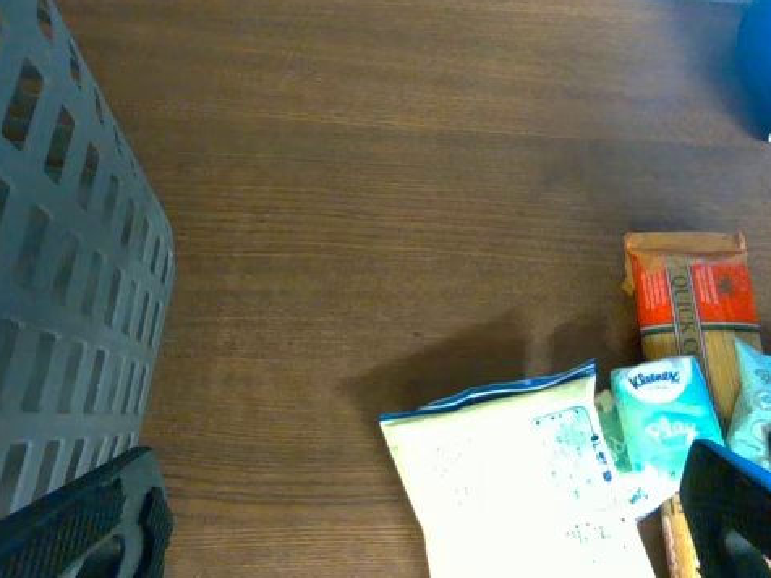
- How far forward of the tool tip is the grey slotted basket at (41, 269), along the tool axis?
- 101mm.
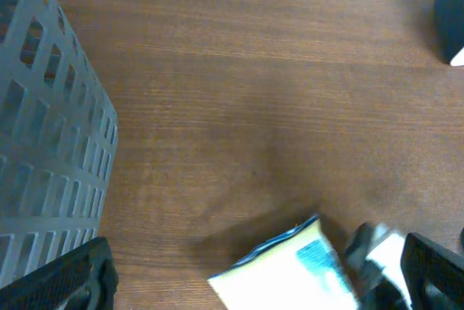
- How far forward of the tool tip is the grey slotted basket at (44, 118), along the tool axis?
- 105mm.
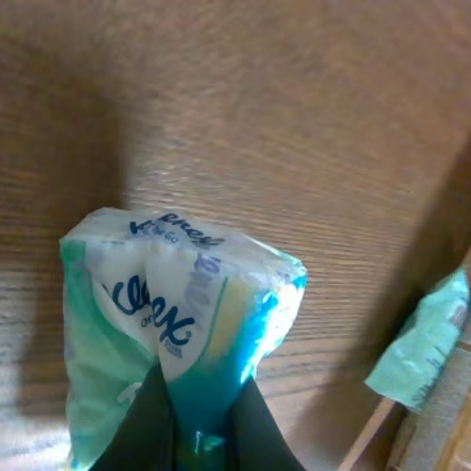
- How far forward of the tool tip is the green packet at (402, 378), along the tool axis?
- 110mm.
